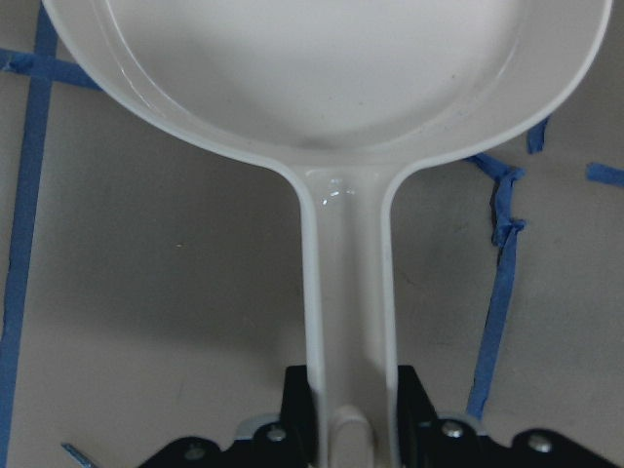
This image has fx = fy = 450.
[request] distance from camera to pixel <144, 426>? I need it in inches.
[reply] Depth: 9 in.
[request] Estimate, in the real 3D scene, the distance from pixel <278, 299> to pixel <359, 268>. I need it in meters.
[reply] Close to 0.09 m.
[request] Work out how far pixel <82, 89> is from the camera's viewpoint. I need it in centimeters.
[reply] I'd estimate 21 cm.
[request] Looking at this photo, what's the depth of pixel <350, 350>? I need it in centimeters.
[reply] I'd say 14 cm.
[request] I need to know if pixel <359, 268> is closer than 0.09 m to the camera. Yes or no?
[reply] No.
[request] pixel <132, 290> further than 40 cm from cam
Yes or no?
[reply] No.
